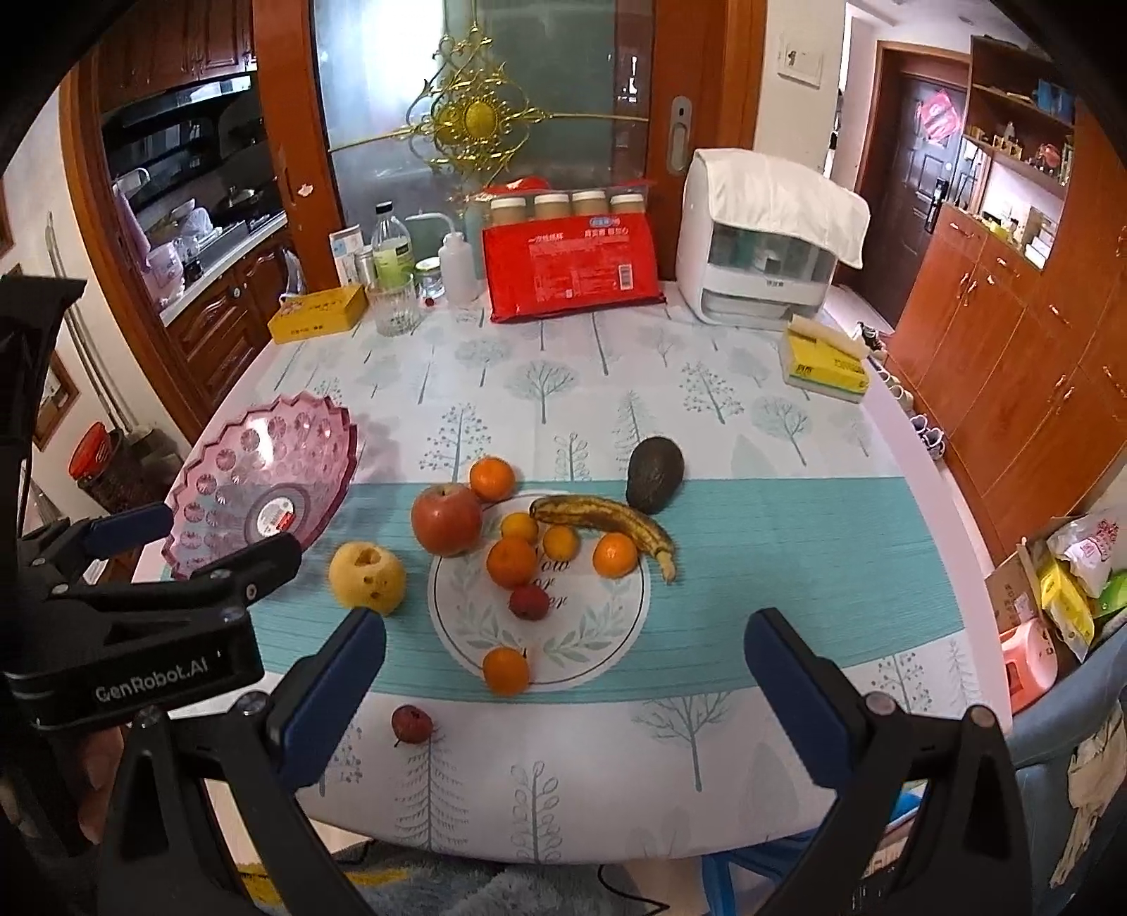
Prompt: How far should the small red fruit @ column 530, row 602 move left/right, up/down and forward/back, in the camera's frame, to reach where the red apple @ column 448, row 510 is?
a: left: 7.3 cm, up: 7.5 cm, forward: 2.2 cm
b: left: 7.3 cm, down: 7.5 cm, forward: 2.2 cm
c: right: 7.3 cm, up: 7.5 cm, forward: 2.2 cm
d: right: 7.3 cm, down: 7.5 cm, forward: 2.2 cm
Response: a

Prompt: which direction does the dark avocado @ column 655, row 475 need to be dragged to reach the red apple @ column 448, row 510, right or left?
a: left
b: right
Response: a

Prompt: Compared with 11 cm, is the red apple @ column 448, row 510 wider?
a: No
b: Yes
Response: a

